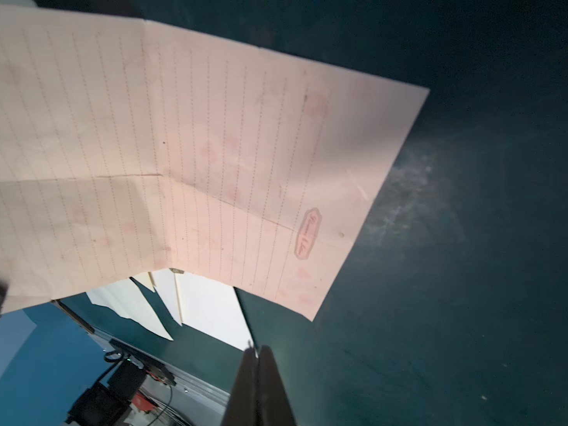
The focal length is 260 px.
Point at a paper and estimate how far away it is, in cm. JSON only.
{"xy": [95, 149], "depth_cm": 13.1}
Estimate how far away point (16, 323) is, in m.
0.652
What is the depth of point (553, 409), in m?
0.123
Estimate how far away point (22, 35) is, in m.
0.099
